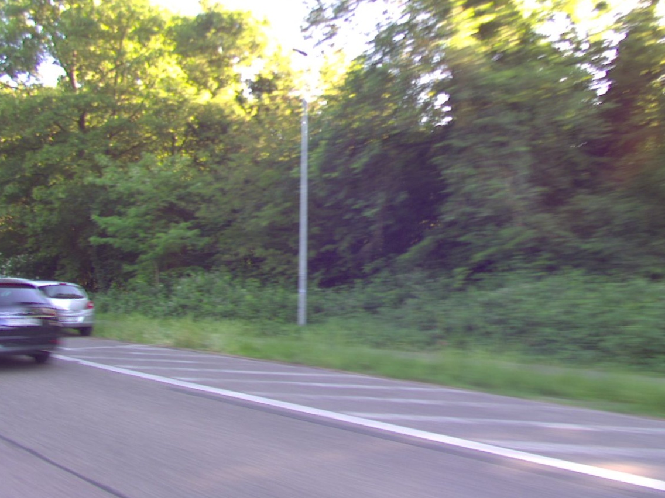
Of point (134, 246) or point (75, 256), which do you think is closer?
point (134, 246)

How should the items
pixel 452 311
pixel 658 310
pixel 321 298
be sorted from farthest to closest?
pixel 321 298 → pixel 452 311 → pixel 658 310

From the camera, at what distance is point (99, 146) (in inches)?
1133

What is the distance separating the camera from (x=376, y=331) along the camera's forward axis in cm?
1538

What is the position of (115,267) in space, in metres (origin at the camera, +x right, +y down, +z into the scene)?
(-10.71, 0.90, 29.66)

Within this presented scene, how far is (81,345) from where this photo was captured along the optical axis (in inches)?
346

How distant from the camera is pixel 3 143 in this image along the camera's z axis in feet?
106

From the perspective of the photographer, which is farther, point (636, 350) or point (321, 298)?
point (321, 298)

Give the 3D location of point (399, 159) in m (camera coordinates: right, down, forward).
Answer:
(2.17, -2.79, 18.81)

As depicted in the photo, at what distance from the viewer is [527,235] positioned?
16387mm

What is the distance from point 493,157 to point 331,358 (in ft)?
30.9

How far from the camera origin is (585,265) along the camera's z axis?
16558mm

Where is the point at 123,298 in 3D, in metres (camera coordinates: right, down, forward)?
(-10.12, 2.38, 28.96)

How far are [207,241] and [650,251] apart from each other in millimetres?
18366

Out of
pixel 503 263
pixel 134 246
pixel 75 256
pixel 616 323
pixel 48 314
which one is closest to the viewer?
pixel 48 314

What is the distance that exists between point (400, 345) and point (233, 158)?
13659 mm

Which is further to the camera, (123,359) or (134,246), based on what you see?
(134,246)

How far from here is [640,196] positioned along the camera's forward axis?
18229 millimetres

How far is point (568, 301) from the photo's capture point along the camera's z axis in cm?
1421

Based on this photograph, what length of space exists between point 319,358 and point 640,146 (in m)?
19.8

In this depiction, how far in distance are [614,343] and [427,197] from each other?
1186cm

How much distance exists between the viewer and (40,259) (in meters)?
34.9

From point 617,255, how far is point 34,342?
14.4 metres
